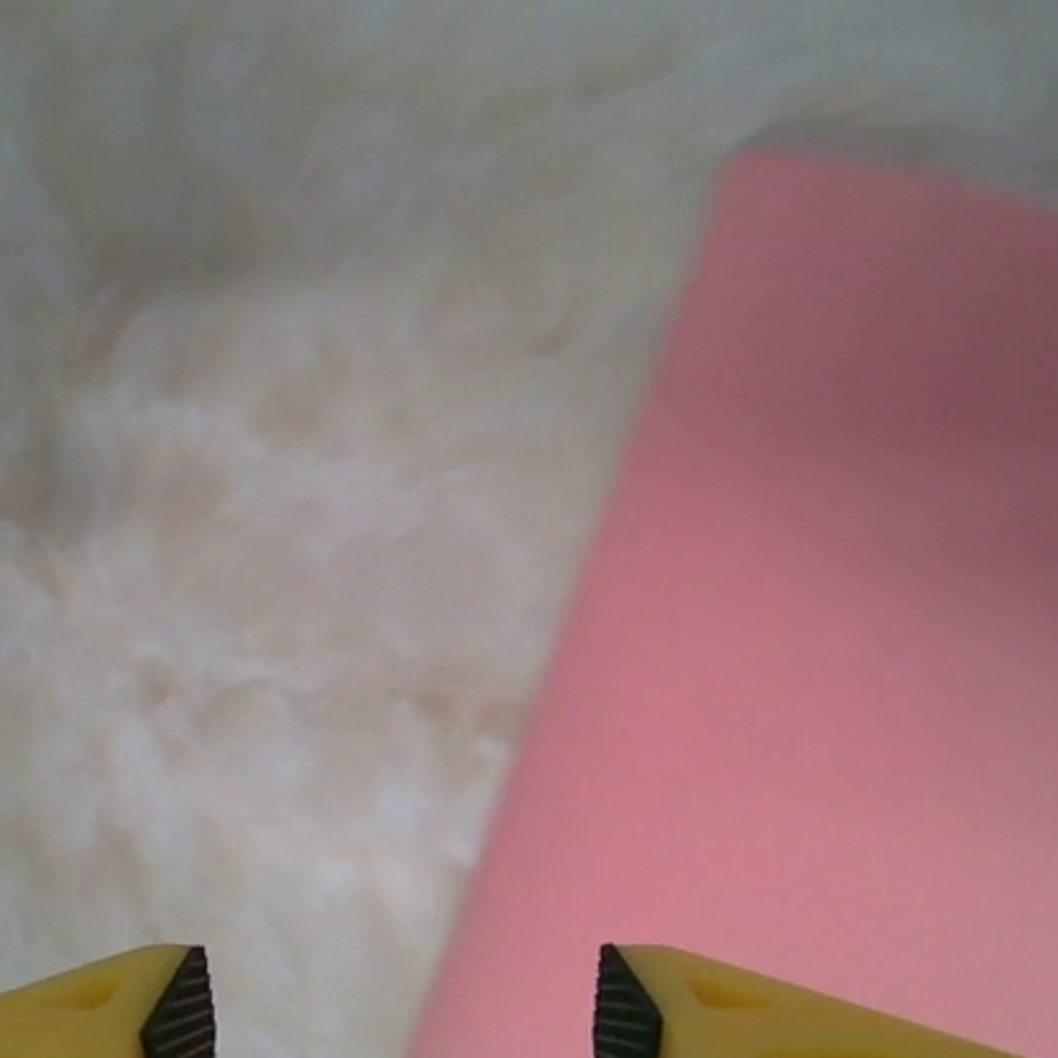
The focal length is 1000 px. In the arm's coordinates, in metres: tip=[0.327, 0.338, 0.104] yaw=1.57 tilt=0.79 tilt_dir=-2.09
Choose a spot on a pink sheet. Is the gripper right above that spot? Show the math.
Pink sheet: pixel (867, 738)
Spot straight below the gripper: (775, 791)
Gap right in the image ≈ 0.014 m
Gap up in the image ≈ 0.010 m
Image right, in the arm's axes = (cos(yaw), sin(yaw)) = (cos(1.57), sin(1.57)) = (0.001, 1.000)
Image up, in the arm's axes = (-sin(yaw), cos(yaw)) = (-1.000, 0.001)
Move = gap right * image right + gap up * image up = 0.014 * (0.001, 1.000) + 0.010 * (-1.000, 0.001) = (-0.010, 0.014) m
Goal = tip + move = (0.327, 0.338) + (-0.010, 0.014) = (0.317, 0.352) m
Length of the move = sqrt((-0.010)^2 + 0.014^2) = 0.017 m
Lined up (within 0.02 m)? 0.017 < 0.02, so yes
